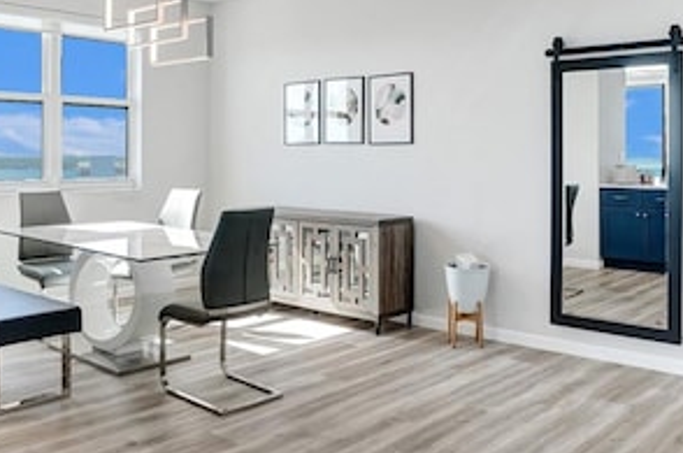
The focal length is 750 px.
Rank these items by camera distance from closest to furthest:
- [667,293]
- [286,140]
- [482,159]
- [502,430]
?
[502,430] < [667,293] < [482,159] < [286,140]

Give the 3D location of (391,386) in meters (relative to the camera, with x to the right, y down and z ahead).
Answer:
(0.27, 0.84, 4.11)

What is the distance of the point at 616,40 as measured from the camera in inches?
171

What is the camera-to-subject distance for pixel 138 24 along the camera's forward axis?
13.8 feet

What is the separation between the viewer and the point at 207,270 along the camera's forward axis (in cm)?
378

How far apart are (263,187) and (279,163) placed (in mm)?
290

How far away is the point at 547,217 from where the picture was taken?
4.72 metres

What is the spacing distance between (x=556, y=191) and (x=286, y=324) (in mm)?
2180

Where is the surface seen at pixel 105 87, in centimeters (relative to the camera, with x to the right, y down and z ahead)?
(-201, -120, 644)

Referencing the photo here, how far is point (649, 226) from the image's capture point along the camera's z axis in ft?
14.3

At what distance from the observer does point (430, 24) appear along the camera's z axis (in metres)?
5.26

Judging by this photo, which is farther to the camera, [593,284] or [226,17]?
[226,17]

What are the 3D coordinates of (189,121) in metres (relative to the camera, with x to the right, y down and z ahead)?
(-1.39, -0.98, 6.93)

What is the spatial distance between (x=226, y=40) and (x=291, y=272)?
2.43 metres

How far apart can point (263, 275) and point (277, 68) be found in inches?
114

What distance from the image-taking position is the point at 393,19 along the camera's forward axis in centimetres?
550

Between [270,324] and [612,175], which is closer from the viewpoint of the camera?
[612,175]

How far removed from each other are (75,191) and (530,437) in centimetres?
430

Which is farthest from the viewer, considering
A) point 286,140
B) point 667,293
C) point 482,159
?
point 286,140

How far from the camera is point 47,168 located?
6083mm

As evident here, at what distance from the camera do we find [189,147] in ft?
22.8

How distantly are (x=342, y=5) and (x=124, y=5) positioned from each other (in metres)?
2.05
